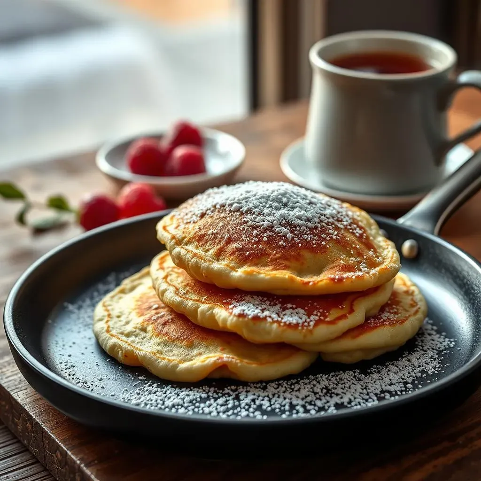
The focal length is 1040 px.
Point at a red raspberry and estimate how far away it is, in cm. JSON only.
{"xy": [138, 200], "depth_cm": 63.4}
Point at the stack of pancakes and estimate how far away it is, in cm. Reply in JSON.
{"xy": [262, 287], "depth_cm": 46.7}
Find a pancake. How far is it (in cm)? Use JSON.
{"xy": [264, 306], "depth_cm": 46.9}
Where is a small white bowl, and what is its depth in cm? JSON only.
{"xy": [180, 185], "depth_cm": 66.2}
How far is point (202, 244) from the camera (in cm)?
49.3
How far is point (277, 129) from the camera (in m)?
0.809
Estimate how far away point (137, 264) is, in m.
0.569
